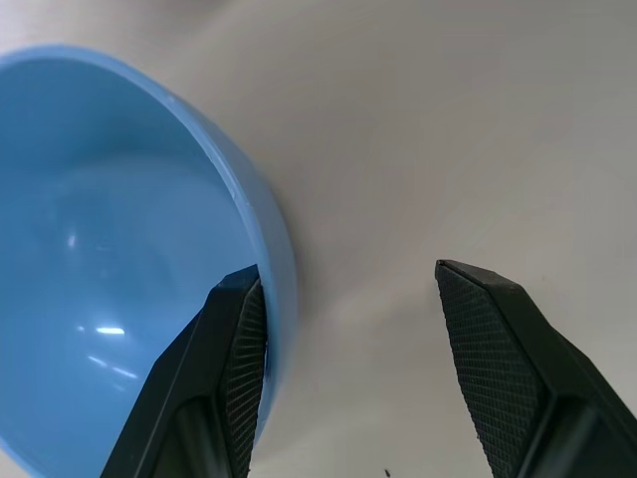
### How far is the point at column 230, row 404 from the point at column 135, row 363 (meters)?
0.110 m

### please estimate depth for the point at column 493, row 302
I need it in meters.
0.074 m

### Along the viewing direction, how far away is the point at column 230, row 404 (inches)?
2.5 in

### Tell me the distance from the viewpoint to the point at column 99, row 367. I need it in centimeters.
15.2 cm

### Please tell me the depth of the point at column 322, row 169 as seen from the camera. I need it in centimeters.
13.5 cm

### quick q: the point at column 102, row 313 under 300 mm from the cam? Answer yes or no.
Yes

